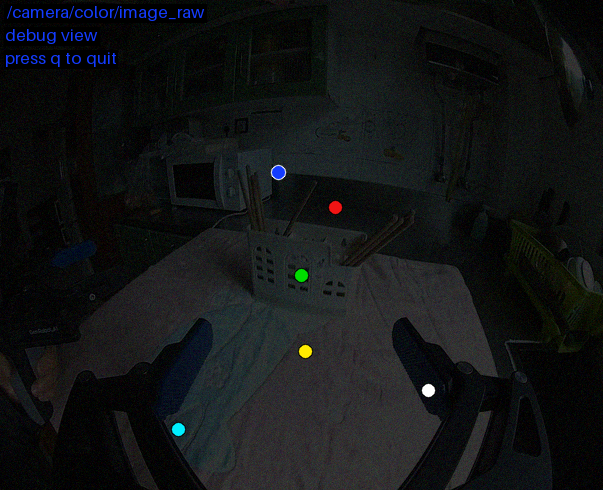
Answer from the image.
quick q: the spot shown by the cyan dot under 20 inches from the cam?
Yes

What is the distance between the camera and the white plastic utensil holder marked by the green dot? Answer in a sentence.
It's roughly 14.8 inches from the lens.

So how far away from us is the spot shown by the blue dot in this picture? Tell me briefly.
45.3 inches from the camera.

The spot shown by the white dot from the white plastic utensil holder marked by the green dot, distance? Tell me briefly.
Approximately 12.2 inches.

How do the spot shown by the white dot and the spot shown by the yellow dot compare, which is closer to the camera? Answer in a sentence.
The spot shown by the white dot is nearer the lens.

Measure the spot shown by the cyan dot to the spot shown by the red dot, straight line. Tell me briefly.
39.2 inches

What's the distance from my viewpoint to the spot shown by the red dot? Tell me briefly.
Estimated at 40.8 inches.

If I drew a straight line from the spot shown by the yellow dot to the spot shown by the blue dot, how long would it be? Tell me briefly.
roughly 39.9 inches

